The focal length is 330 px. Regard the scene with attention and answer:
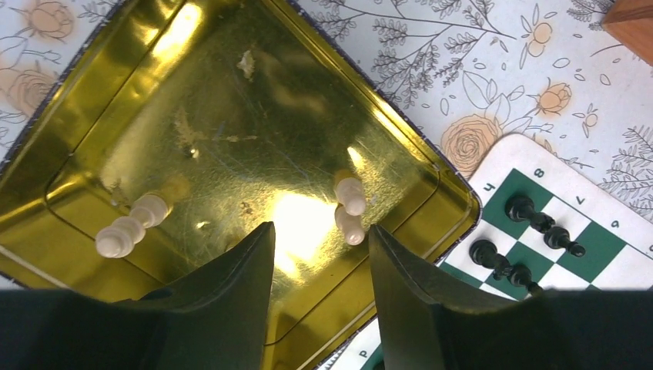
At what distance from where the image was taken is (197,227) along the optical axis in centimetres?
19.9

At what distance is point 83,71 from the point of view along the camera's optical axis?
0.413ft

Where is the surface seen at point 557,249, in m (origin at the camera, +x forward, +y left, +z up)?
(0.220, -0.153, -0.041)

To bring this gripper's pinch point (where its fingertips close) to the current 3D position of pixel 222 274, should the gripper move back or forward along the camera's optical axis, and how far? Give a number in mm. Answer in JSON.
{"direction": "back", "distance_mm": 63}

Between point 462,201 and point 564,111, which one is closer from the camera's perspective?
point 462,201

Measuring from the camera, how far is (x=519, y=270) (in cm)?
22.5

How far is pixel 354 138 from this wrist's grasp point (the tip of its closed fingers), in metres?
0.063

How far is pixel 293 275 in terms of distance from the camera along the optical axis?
21.5 cm

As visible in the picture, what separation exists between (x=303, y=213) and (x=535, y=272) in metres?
0.169

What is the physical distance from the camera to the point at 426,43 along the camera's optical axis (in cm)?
17.7

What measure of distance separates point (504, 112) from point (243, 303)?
180 millimetres

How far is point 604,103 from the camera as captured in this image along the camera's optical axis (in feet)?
0.644

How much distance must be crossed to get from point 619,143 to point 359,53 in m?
0.174

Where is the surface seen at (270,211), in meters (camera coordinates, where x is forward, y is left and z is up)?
(0.198, 0.034, -0.014)

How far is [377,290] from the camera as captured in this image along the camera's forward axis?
122 millimetres

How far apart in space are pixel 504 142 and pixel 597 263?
12.1 centimetres

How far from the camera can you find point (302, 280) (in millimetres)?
216

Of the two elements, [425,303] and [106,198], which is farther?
[106,198]

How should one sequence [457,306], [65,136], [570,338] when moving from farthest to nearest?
[65,136], [457,306], [570,338]

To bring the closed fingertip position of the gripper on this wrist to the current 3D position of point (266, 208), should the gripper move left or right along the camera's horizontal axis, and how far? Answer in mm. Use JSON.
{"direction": "left", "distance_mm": 34}

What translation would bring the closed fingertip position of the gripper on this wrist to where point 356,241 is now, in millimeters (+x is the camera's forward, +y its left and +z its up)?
(28, -17, -10)

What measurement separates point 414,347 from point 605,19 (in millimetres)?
213

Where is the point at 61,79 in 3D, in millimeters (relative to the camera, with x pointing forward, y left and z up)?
(120, 98, 40)

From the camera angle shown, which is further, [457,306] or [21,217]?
[21,217]

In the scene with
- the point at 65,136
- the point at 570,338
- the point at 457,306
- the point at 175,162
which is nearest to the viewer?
the point at 570,338

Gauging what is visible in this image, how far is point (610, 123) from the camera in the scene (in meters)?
0.201

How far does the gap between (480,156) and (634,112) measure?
0.098 meters
